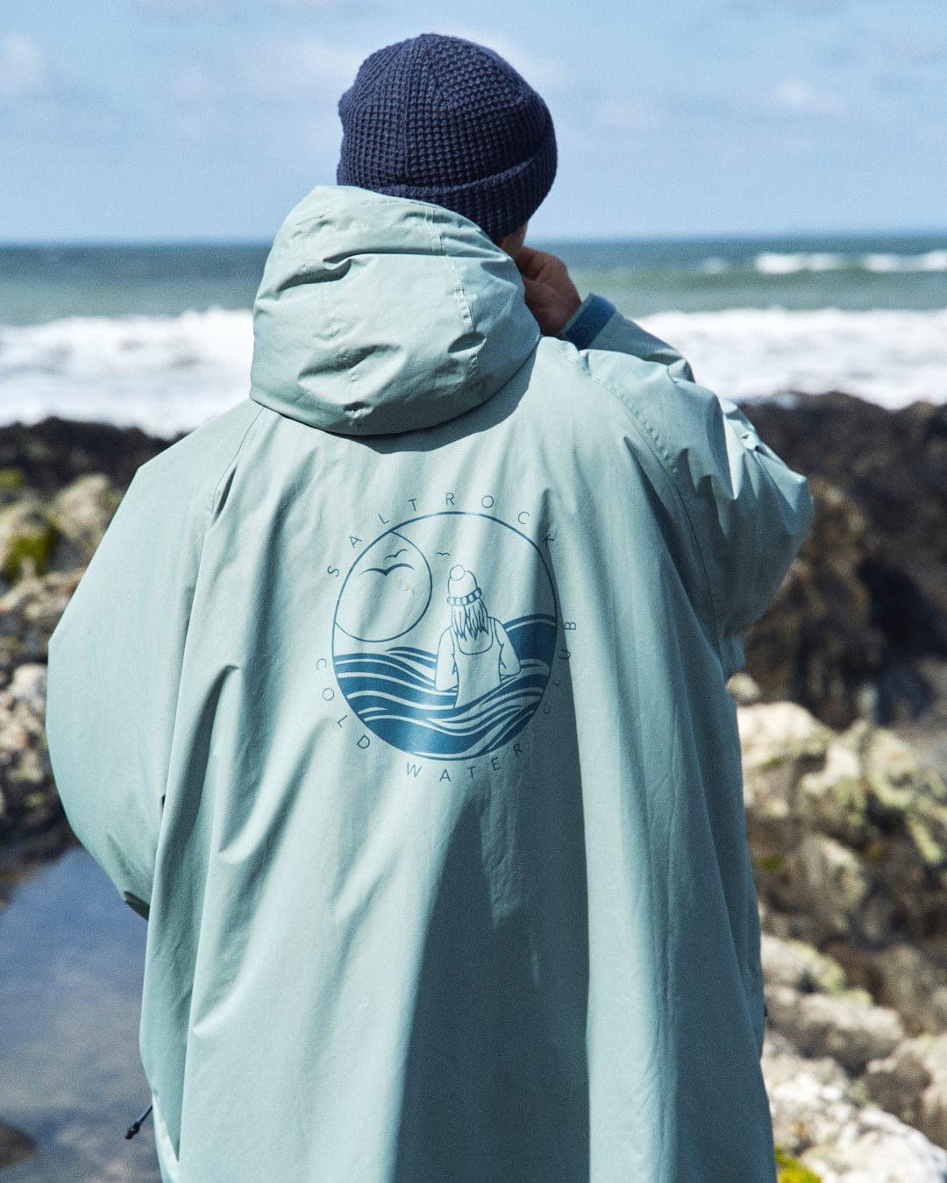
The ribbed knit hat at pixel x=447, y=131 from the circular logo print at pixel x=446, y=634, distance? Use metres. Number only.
0.52
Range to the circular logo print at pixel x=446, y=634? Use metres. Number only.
1.85
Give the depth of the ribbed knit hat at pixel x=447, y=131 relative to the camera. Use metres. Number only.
1.91
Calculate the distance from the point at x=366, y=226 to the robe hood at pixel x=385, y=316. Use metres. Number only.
0.09
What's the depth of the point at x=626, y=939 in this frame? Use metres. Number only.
1.87
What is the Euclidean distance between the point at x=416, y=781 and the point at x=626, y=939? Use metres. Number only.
0.27
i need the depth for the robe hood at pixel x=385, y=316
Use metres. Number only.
1.79
